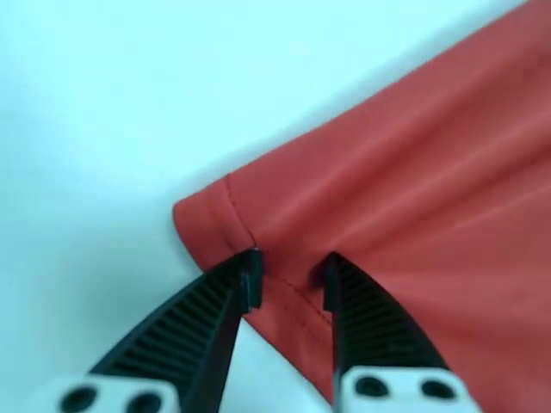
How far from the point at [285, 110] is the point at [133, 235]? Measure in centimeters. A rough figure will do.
roughly 7 cm

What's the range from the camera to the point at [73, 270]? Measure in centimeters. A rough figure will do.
Estimated at 15 cm.

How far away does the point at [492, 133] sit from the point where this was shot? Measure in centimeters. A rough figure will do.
Roughly 13 cm.

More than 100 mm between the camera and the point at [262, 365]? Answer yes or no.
Yes.

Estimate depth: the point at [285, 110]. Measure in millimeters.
It's 139 mm away.

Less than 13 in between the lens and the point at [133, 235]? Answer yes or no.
Yes.

